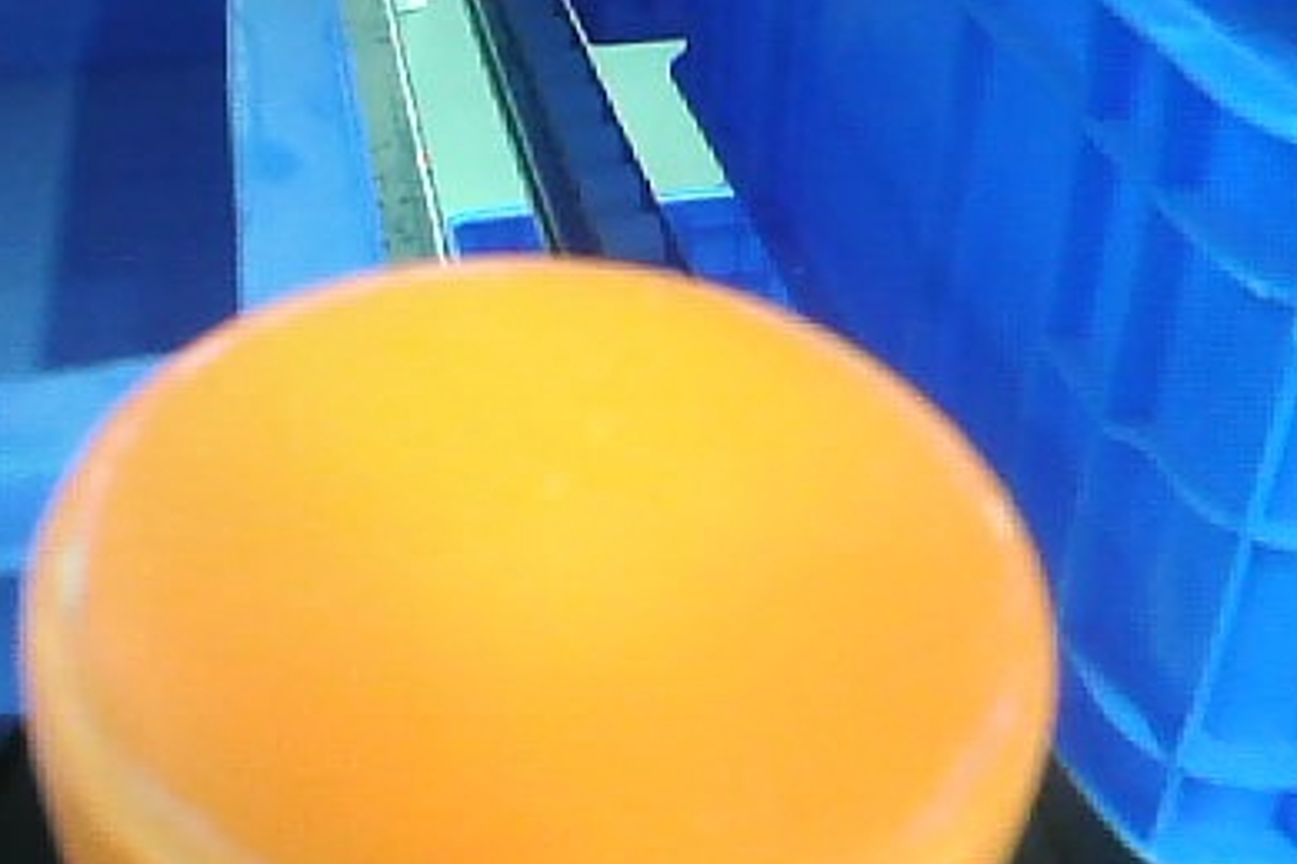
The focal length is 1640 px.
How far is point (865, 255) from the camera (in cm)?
45.1
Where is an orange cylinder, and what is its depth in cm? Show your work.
Location: (535, 692)
Opposite edges: (31, 738), (1048, 738)
Size in the image = 1048 − 31 = 1017 px
True size ≈ 4.5 cm
Distance from the camera = focal length × true size ÷ size in the image = 1640 × 4.5 ÷ 1017 = 7.3 cm
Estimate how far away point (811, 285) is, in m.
0.50
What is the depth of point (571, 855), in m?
0.07
